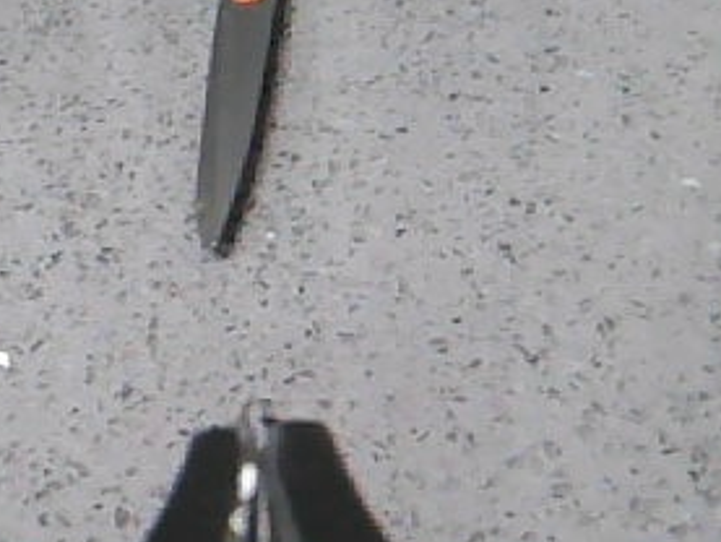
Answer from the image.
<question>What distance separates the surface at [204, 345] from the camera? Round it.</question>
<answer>25 centimetres.</answer>
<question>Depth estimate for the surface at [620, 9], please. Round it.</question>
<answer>31 centimetres.</answer>
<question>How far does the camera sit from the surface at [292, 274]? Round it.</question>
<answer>26 centimetres.</answer>
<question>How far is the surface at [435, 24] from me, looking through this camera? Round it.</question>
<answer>31 centimetres.</answer>
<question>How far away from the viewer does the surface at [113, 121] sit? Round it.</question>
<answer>29 centimetres.</answer>
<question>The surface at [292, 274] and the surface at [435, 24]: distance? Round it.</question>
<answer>9 centimetres.</answer>
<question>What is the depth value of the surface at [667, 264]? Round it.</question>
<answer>26 centimetres.</answer>
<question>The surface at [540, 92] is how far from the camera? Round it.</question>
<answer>29 centimetres.</answer>
